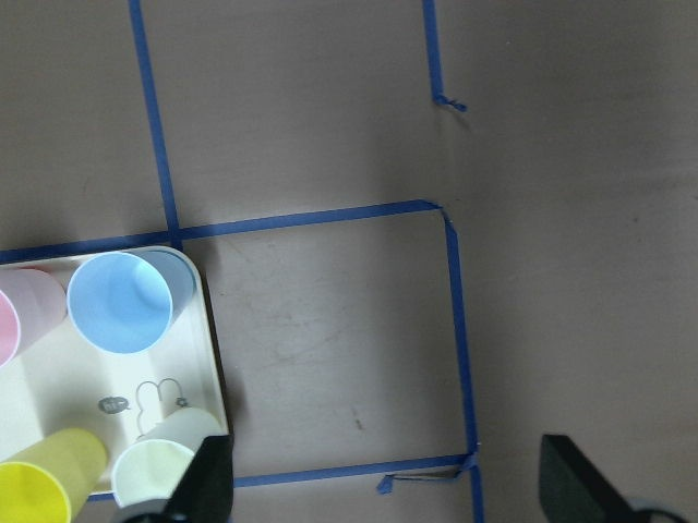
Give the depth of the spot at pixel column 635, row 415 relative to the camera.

46.5cm

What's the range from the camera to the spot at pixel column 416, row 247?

44.2cm

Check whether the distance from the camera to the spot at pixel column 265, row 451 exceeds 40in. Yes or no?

no

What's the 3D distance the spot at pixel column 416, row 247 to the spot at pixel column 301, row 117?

14.8cm

